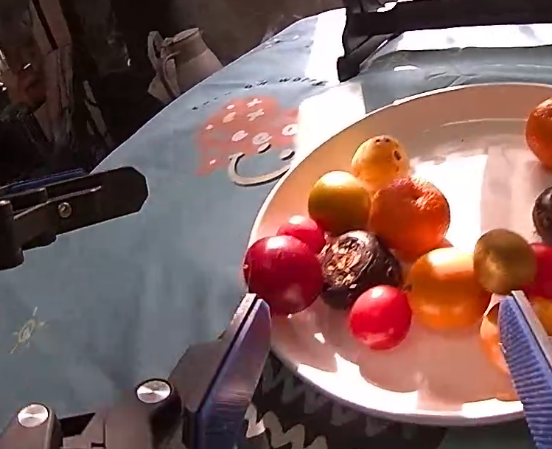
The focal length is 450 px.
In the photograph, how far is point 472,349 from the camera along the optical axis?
187 mm

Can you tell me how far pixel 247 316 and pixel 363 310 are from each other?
0.10m

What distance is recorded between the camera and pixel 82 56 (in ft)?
6.05

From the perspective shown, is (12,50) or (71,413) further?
(12,50)

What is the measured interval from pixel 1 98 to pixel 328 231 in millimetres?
3715

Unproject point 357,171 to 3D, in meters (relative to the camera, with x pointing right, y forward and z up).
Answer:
(0.052, 0.286, 0.034)

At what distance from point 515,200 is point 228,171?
0.26 meters

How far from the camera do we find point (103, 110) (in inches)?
78.46

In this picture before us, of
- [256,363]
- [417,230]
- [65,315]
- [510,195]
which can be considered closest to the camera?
[256,363]

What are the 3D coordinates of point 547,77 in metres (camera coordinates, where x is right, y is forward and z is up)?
(0.234, 0.331, 0.129)

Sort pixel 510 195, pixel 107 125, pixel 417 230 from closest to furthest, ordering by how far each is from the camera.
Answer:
1. pixel 417 230
2. pixel 510 195
3. pixel 107 125

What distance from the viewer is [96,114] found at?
1991 mm

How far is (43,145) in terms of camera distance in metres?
2.95

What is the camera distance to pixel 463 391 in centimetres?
17.3

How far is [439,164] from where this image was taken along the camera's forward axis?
298mm

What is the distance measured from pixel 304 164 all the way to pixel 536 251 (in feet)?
0.58

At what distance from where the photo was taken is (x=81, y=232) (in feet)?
1.48

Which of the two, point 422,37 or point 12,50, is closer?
point 422,37

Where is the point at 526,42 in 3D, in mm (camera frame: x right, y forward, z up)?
(266, 410, 200)

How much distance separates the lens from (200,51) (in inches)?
43.13

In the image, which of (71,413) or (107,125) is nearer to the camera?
(71,413)

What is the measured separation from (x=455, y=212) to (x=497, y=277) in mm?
103

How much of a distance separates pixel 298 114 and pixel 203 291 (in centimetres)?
22.6
